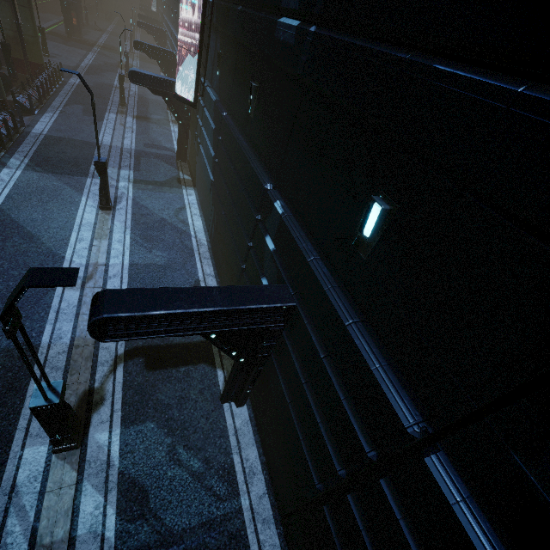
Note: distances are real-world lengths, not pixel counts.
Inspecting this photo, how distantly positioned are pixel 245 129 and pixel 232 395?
854 centimetres

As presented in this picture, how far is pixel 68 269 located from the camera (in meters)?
3.77

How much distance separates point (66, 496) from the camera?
614 centimetres

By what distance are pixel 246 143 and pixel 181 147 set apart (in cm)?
1310

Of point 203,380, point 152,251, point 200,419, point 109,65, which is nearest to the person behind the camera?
point 200,419

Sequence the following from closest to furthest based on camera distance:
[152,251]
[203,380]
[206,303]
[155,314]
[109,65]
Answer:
[155,314]
[206,303]
[203,380]
[152,251]
[109,65]

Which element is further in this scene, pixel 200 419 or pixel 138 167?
pixel 138 167

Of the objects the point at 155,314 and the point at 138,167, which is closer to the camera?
the point at 155,314

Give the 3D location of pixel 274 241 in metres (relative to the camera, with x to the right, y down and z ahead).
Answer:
(-0.01, -0.79, 6.60)

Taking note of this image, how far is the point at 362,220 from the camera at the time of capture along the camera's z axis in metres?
4.07

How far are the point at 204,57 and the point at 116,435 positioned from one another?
18.1m

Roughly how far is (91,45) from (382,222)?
182 ft

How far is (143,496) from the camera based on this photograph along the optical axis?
652 centimetres

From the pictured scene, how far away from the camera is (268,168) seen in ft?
24.3

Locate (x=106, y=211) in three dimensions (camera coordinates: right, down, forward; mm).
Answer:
(-8371, -3131, 13633)

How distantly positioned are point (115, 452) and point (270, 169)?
8.28m

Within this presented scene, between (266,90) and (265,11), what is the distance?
7.25ft

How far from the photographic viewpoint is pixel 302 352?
215 inches

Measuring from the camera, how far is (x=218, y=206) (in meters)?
11.6

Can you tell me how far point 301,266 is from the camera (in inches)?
216

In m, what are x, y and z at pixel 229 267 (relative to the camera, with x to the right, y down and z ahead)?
(-1.79, -0.29, 10.91)

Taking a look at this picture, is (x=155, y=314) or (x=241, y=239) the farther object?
(x=241, y=239)

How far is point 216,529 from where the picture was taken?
646cm
